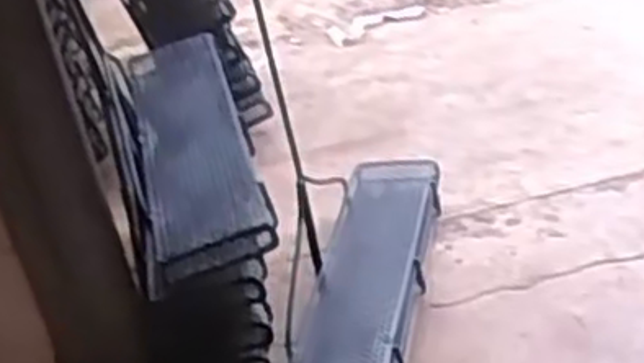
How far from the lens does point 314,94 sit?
2.569 m

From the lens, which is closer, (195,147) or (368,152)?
(195,147)

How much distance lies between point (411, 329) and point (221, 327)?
29.3 centimetres

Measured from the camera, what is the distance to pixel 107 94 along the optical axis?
1.641m

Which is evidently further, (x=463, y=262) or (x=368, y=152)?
(x=368, y=152)

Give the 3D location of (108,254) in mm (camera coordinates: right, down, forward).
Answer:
(-291, 100, 1513)

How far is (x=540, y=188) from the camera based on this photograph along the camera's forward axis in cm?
200.9

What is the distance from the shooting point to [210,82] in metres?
1.803

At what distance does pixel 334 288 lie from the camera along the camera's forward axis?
1777 mm

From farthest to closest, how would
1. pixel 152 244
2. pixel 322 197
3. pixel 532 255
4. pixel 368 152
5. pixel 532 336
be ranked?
pixel 368 152 → pixel 322 197 → pixel 532 255 → pixel 532 336 → pixel 152 244

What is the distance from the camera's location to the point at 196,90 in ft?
5.882

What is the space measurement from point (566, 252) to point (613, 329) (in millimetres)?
199

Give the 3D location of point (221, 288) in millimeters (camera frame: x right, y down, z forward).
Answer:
(-141, 152, 1540)

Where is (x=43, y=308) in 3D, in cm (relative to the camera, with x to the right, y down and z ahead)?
(-38.7, 17.7, 155.0)

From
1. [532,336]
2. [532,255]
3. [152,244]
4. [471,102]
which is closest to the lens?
[152,244]

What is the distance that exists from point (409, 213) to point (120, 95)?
53.8 centimetres

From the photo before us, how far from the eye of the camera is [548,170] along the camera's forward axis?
81.53 inches

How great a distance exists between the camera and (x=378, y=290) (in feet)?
5.746

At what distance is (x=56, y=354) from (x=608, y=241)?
2.914 ft

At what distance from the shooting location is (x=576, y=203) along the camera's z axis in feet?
6.172

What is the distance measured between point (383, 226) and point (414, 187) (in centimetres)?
10.0

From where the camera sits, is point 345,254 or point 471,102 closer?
point 345,254

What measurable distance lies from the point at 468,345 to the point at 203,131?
1.725 feet
